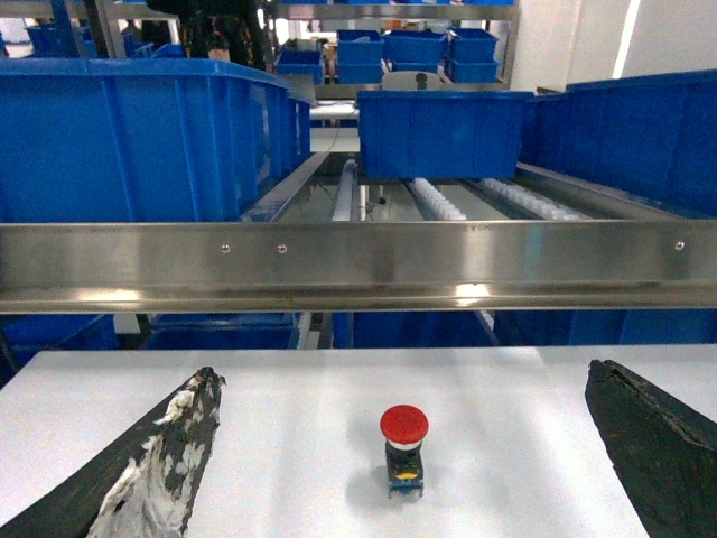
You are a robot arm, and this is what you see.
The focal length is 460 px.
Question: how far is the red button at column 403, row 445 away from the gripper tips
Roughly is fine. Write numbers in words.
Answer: Eleven inches

